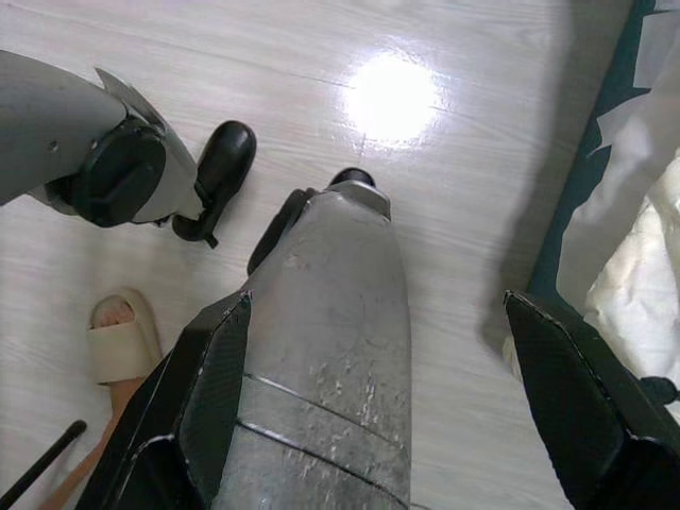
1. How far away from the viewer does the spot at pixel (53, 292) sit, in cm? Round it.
Approximately 66 centimetres
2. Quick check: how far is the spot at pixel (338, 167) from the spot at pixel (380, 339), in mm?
Approximately 478 millimetres
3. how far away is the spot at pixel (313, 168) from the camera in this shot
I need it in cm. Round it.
Approximately 61 centimetres
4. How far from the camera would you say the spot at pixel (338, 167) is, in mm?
Approximately 602 millimetres
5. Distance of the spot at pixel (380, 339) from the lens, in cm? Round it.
Approximately 15 centimetres
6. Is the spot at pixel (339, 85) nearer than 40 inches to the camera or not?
Yes
